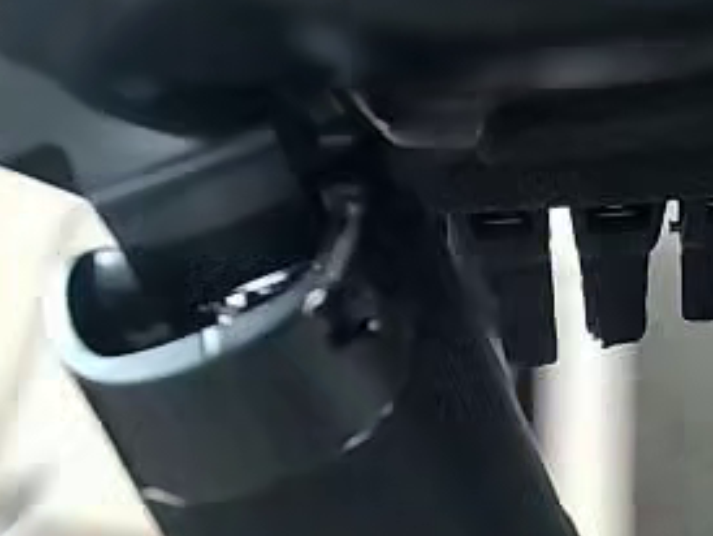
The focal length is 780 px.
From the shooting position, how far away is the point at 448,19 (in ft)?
0.18

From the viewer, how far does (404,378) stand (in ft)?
0.21

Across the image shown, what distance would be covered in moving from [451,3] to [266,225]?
0.068ft

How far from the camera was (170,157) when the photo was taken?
0.208 ft

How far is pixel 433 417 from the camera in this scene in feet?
0.21

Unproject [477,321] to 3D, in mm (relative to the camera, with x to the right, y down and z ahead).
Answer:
(11, 5, 71)

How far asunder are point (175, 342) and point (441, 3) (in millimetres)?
30

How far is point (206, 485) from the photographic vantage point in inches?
2.49

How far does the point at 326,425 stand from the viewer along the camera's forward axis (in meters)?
0.06

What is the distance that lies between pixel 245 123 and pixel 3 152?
18 mm

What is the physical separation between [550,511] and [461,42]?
0.04 m

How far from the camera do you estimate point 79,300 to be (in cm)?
6.8

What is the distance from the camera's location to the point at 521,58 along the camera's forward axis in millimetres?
56

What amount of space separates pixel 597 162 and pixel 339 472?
0.120 feet

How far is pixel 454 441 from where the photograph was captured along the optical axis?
66 mm

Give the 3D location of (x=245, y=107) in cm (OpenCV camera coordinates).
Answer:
(-0.8, -1.1, 6.3)

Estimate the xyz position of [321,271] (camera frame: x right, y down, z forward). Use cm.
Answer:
(-0.2, 0.0, 6.1)
